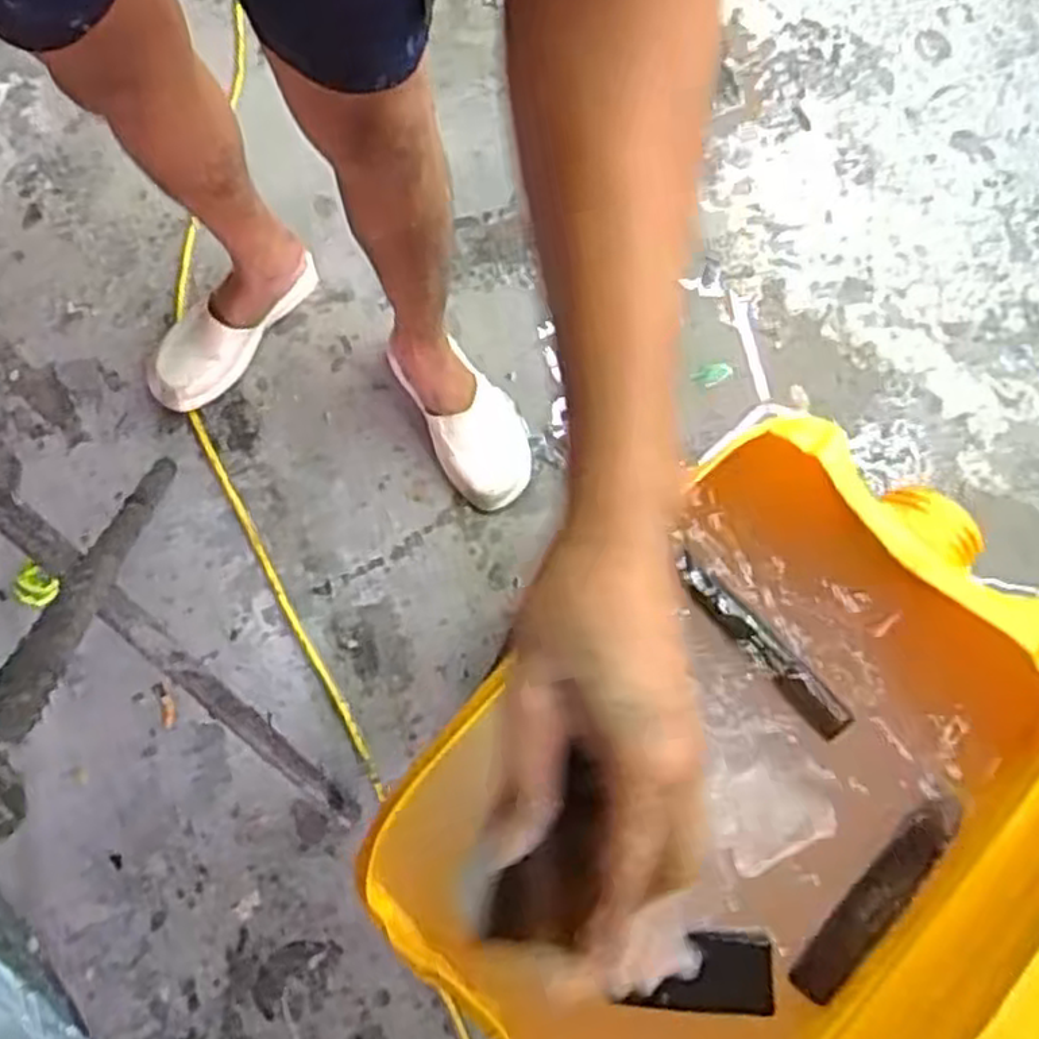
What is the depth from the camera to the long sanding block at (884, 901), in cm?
50.4
